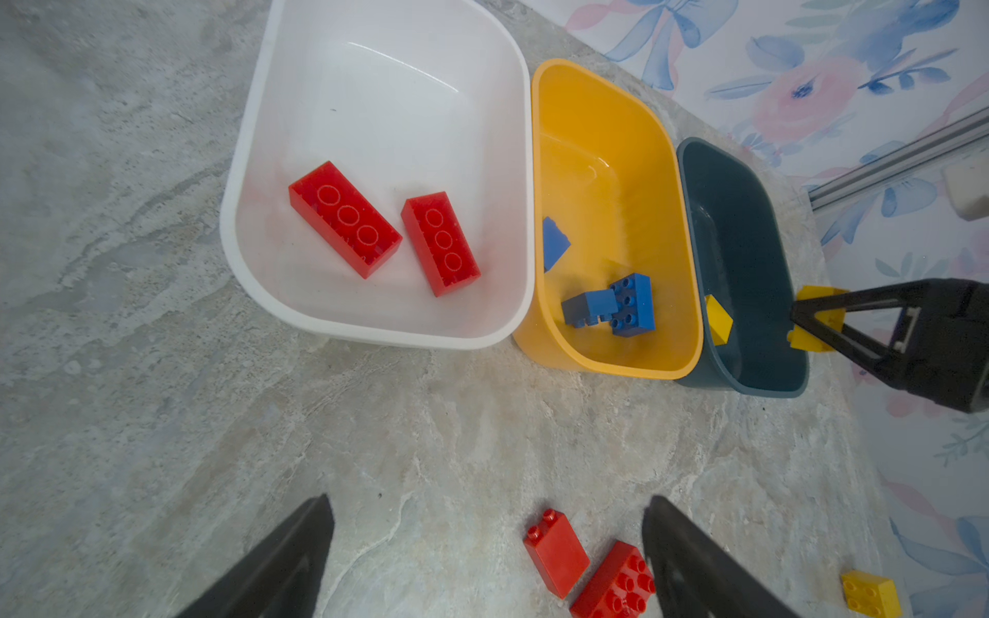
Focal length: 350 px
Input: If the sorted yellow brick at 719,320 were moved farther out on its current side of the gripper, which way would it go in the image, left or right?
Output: right
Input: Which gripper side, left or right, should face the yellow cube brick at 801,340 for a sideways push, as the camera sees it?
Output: right
